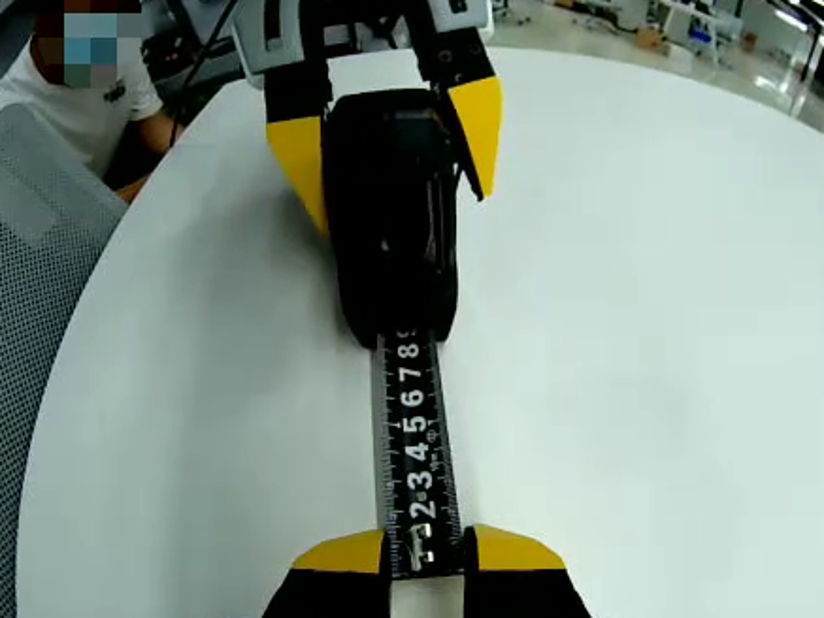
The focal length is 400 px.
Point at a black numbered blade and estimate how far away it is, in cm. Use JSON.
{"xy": [423, 530], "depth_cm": 11.4}
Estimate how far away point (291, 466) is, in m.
0.138
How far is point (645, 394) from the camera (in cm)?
15.0
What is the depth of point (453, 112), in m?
0.133
